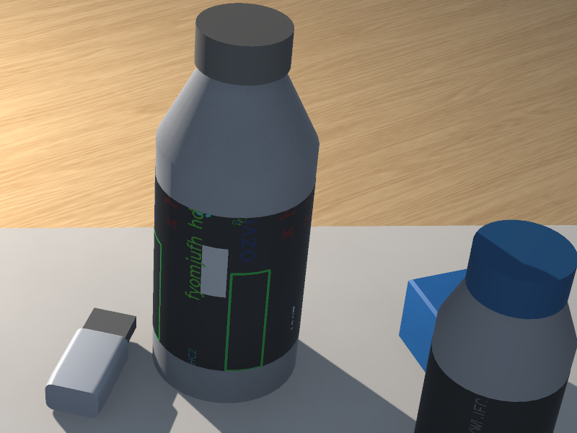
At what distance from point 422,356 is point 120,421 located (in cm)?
11.2

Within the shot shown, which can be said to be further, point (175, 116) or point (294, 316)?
point (294, 316)

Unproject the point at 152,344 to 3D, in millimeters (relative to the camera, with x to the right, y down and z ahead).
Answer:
(-49, 46, 425)

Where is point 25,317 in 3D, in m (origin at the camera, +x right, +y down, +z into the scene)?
(-0.098, 0.038, 0.441)

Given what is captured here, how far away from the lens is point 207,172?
14.18 inches

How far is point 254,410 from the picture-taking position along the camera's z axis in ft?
1.345

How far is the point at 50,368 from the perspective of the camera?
41.9 cm

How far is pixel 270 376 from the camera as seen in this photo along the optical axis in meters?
0.412

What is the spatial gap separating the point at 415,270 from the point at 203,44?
0.169 meters

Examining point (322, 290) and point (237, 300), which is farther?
point (322, 290)

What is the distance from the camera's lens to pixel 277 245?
37.9 centimetres

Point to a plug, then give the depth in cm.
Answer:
(91,364), 40.5 cm

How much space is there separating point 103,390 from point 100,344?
0.82 inches

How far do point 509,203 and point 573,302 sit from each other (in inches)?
25.82

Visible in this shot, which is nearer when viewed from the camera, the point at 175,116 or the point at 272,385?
the point at 175,116

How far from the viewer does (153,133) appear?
3.861 feet

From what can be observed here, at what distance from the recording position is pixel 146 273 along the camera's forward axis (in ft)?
1.537

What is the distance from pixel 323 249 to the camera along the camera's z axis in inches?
19.34
